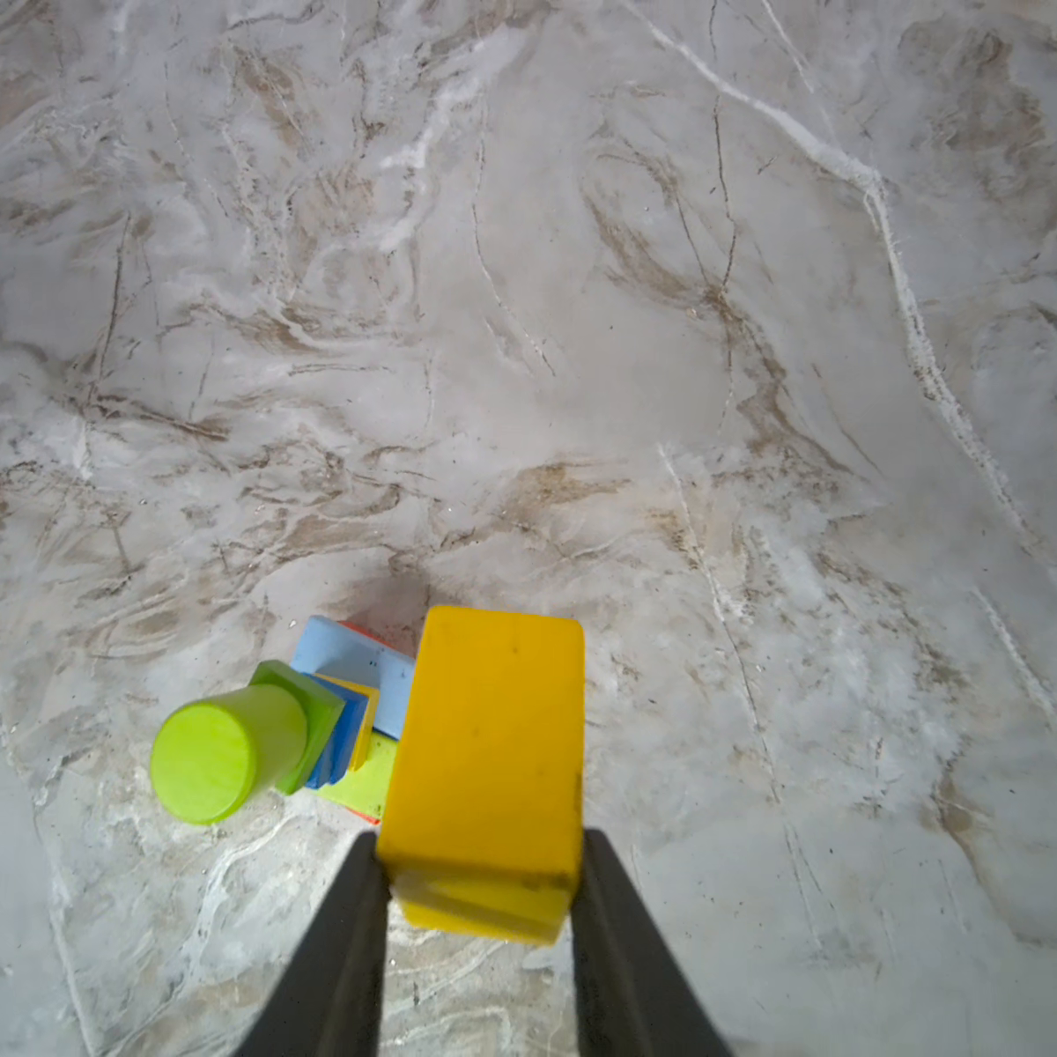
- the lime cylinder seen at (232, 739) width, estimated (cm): 2.6
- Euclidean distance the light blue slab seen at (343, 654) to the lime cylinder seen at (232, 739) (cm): 10.1
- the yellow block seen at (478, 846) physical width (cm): 2.9
